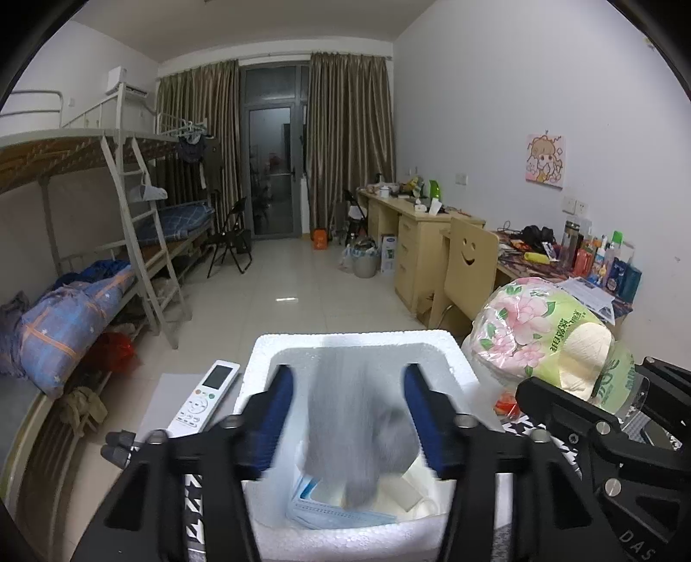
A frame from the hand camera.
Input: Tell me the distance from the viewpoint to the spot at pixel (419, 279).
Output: Looks like 71.3 inches.
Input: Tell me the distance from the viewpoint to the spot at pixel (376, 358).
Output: Looks like 8.8 inches.
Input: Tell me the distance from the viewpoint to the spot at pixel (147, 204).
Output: Looks like 56.0 inches.
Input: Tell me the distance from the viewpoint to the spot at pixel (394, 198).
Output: Looks like 98.2 inches.
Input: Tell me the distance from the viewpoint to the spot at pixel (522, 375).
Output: Looks like 3.9 inches.
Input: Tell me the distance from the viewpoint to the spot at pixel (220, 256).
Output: Looks like 117.9 inches.
